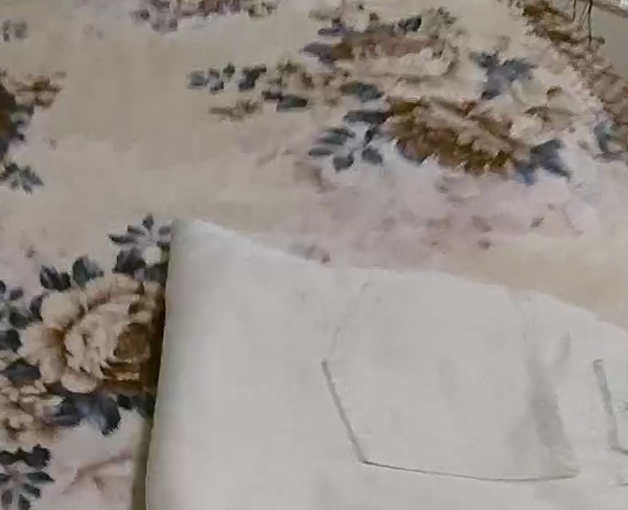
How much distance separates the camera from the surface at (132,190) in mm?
446 millimeters
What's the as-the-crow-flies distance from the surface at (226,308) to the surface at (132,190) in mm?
155 millimeters
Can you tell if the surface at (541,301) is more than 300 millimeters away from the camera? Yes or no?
yes
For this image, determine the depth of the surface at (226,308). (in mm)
356 millimeters
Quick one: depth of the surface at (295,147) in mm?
511 millimeters
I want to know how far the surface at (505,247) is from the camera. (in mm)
454 millimeters
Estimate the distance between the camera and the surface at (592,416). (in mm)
328 millimeters
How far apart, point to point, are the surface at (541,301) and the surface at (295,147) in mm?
247 millimeters
